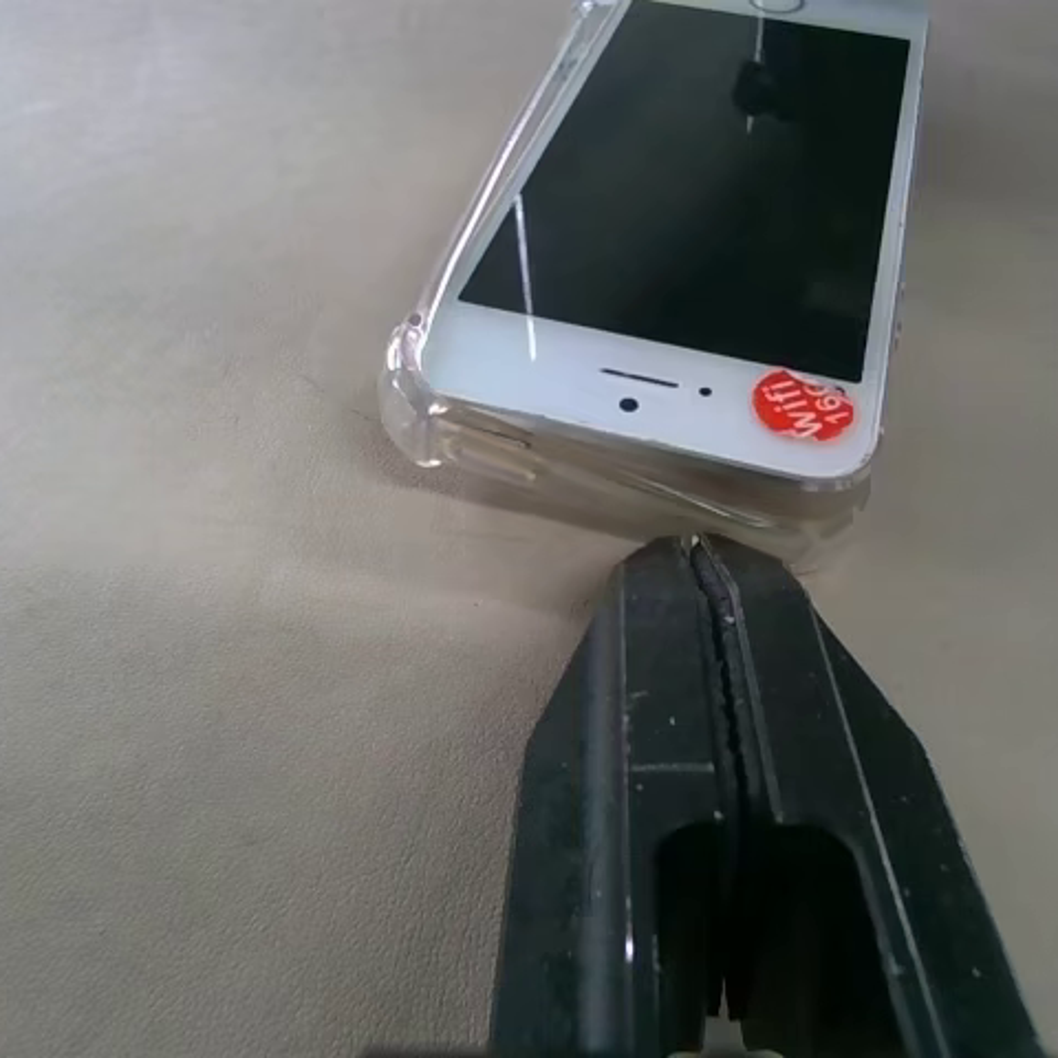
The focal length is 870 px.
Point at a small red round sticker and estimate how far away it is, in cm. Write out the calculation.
Location: (794, 406)
Edge pixels: (755, 392), (851, 424)
Size in the image = sqrt((851 - 755)**2 + (424 - 392)**2) = 101 px
Real size ~ 1.2 cm
Distance from the camera = focal length * real size / size in the image = 870 * 1.2 / 101 = 10.3 cm
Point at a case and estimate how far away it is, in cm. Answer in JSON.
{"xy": [549, 468], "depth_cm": 10.7}
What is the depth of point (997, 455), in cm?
11.4
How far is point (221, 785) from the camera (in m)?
0.09
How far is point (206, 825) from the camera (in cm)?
8.4
